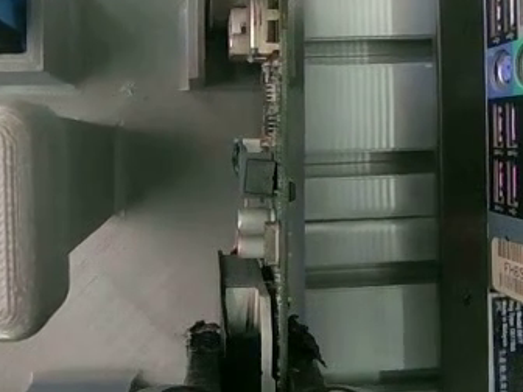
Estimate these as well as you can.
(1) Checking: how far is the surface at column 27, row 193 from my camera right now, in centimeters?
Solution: 6.9cm or so.
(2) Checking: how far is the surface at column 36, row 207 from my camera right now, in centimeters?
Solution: 7.0cm or so.
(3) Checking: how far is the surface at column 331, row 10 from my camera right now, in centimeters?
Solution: 21.5cm or so.
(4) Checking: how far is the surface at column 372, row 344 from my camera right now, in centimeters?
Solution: 22.7cm or so.
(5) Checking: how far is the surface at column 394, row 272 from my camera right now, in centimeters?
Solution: 22.5cm or so.
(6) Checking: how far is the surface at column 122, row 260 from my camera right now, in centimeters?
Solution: 21.1cm or so.
